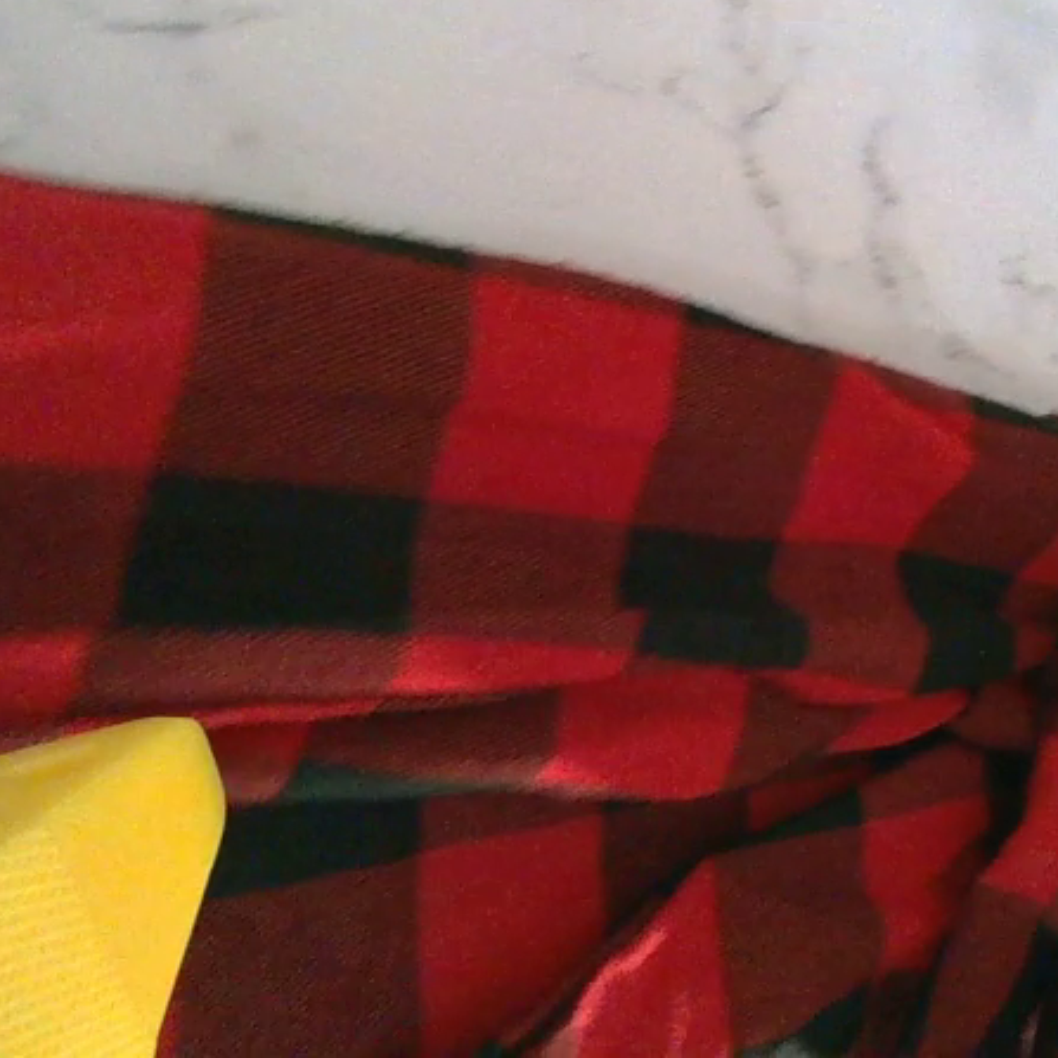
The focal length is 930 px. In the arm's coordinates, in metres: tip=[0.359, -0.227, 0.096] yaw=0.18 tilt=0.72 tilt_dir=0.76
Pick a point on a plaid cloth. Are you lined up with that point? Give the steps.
Plaid cloth: pixel (666, 673)
Where the gripper would land if lowered vertically: (450, 636)
Error right in the image ≈ 0.043 m
Error up in the image ≈ -0.016 m
Image right, in the arm's axes = (cos(yaw), sin(yaw)) = (cos(0.18), sin(0.18)) = (0.984, 0.179)
Image up, in the arm's axes = (-sin(yaw), cos(yaw)) = (-0.179, 0.984)
Move = error right × image right + error up × image up = 0.043 × (0.984, 0.179) + (-0.016) × (-0.179, 0.984) = (0.045, -0.008) m
New position = tip + move = (0.359, -0.227) + (0.045, -0.008) = (0.404, -0.235) m
Length of the move = √(0.045² + (-0.008)²) = 0.046 m
Lined up (within 0.02 m)? 0.046 ≥ 0.02, so no
